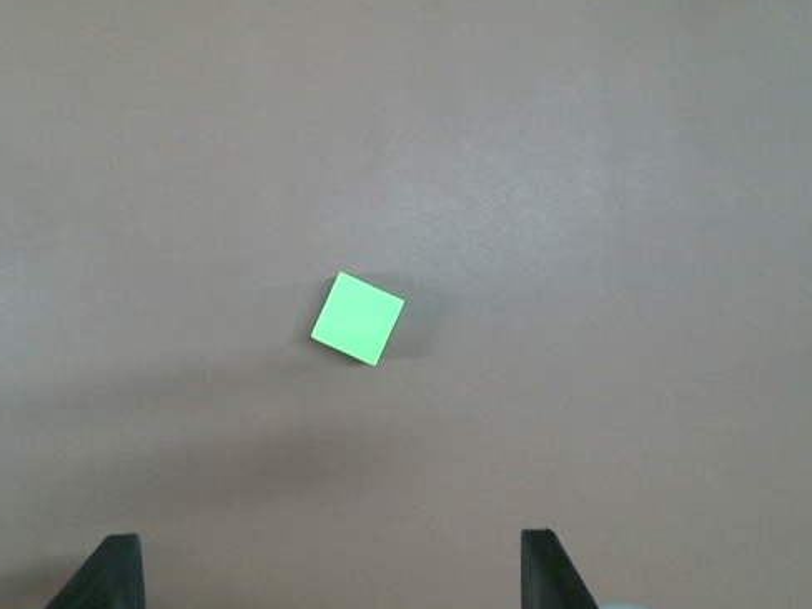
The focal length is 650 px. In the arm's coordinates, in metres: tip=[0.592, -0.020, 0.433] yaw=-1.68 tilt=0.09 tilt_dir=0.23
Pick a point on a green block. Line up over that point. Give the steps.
Green block: at (358, 320)
Spot straight below the gripper: (373, 362)
Gap right in the picture ≈ -0.012 m
Gap up in the picture ≈ 0.036 m
Picture right, in the arm's axes = (cos(yaw), sin(yaw)) = (cos(-1.68), sin(-1.68)) = (-0.109, -0.994)
Picture up, in the arm's axes = (-sin(yaw), cos(yaw)) = (0.994, -0.109)
Move = gap right · picture right + gap up · picture up = -0.012 · (-0.109, -0.994) + 0.036 · (0.994, -0.109) = (0.037, 0.008) m
Goal = tip + move = (0.592, -0.020) + (0.037, 0.008) = (0.629, -0.012) m
Distance to move = √(0.037² + 0.008²) = 0.038 m
Lined up before moving (within 0.02 m)? 0.038 ≥ 0.02, so no
